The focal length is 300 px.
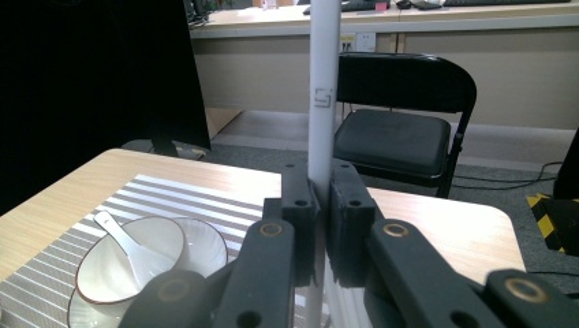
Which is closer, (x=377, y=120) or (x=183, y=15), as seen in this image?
(x=377, y=120)

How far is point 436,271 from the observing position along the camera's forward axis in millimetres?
57

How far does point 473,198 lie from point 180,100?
1500 mm

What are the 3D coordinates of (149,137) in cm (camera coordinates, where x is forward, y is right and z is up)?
(179.7, -84.6, 15.6)

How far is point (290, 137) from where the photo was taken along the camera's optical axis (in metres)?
1.99

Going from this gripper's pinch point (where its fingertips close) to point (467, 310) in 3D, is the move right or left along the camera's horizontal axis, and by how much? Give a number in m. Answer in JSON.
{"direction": "right", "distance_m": 0.020}

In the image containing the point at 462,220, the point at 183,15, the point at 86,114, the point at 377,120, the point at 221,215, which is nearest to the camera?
the point at 462,220

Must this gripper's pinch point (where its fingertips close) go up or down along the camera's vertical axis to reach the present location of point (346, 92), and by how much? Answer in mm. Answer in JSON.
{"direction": "up", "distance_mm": 214}

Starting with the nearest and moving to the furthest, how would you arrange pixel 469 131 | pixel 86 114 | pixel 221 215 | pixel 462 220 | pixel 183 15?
pixel 462 220 < pixel 221 215 < pixel 183 15 < pixel 86 114 < pixel 469 131

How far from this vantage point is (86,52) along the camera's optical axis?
1.45 metres

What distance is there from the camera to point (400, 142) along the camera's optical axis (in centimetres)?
100.0

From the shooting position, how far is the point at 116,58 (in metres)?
1.54

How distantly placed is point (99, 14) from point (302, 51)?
999mm

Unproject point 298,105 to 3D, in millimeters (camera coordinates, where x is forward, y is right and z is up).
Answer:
(1688, 54, 324)

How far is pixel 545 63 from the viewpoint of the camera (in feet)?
3.84

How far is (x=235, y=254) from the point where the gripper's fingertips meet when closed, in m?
0.32

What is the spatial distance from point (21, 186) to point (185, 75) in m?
0.86

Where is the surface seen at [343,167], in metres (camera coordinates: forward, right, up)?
(0.101, 0.019, -0.001)

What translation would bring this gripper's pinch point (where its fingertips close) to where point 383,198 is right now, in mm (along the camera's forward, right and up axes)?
(350, 138, -49)

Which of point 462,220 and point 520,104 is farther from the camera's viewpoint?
point 520,104

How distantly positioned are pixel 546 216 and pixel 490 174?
333mm

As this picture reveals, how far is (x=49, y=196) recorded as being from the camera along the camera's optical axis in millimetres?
566

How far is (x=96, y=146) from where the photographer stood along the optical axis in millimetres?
1581

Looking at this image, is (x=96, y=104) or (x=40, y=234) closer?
(x=40, y=234)

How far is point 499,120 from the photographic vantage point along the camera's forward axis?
1.36 meters

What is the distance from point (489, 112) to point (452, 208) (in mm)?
1186

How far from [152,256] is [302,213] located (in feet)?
1.11
